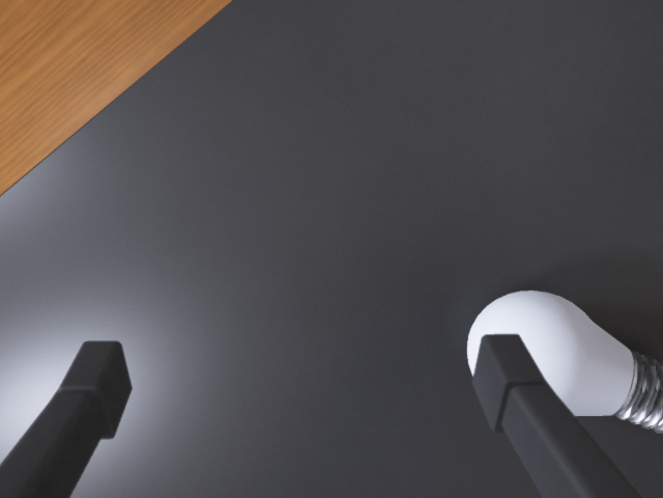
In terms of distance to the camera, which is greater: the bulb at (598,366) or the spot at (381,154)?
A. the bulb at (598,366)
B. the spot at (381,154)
B
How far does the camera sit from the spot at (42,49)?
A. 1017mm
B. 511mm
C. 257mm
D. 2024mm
A
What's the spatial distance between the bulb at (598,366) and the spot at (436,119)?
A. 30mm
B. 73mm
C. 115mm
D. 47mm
C
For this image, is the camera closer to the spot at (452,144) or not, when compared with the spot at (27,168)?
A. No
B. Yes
B
